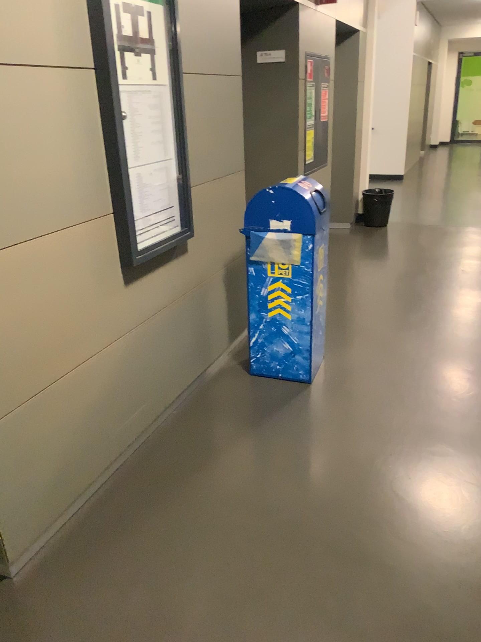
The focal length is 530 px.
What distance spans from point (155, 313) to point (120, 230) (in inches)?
20.0

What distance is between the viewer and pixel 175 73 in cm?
238

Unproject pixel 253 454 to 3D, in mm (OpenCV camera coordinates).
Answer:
(61, 629, 2395)

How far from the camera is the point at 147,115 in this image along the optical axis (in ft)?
7.25

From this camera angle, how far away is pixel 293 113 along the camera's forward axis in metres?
4.07

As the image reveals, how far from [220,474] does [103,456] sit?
0.50 m

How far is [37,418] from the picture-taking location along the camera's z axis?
1.82 metres

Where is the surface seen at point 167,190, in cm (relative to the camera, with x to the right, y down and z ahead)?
(-33, -57, 245)

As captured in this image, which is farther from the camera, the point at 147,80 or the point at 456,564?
the point at 147,80

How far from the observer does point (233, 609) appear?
1.66 meters

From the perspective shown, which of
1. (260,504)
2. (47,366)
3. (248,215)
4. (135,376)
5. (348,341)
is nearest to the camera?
(47,366)

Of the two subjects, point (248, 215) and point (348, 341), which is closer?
point (248, 215)

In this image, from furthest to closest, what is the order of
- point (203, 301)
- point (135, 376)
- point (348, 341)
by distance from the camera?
point (348, 341)
point (203, 301)
point (135, 376)

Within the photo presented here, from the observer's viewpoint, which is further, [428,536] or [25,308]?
[428,536]

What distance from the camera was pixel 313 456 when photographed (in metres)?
2.36

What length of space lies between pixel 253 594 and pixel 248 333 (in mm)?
1589

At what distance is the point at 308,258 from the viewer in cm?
281

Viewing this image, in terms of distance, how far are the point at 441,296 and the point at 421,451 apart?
6.75 ft

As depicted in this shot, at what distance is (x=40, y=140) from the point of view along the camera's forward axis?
66.2 inches

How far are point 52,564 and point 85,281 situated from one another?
1.00 metres

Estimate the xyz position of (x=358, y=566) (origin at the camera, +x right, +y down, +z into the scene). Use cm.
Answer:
(40, 85, 179)

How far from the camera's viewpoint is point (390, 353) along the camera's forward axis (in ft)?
10.7

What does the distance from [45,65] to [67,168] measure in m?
0.32
